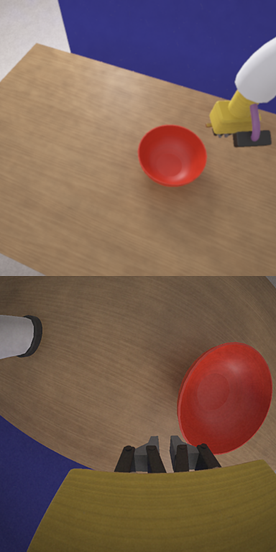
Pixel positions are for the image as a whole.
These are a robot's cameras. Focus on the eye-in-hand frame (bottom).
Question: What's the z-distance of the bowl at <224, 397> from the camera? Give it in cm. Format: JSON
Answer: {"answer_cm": 21.8}

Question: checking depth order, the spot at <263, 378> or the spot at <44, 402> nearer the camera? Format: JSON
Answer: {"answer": "spot at <263, 378>"}

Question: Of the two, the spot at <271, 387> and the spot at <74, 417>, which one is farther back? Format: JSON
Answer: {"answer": "spot at <74, 417>"}

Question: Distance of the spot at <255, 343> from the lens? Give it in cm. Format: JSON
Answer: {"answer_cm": 16.5}

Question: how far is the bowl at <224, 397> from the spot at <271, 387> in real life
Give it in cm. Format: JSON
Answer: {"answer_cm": 9.9}

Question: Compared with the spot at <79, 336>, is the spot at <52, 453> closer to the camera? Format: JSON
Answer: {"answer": false}

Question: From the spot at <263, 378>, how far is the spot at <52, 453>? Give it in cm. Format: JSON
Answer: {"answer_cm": 72.8}

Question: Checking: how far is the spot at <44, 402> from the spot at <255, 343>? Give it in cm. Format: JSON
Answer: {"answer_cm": 46.8}

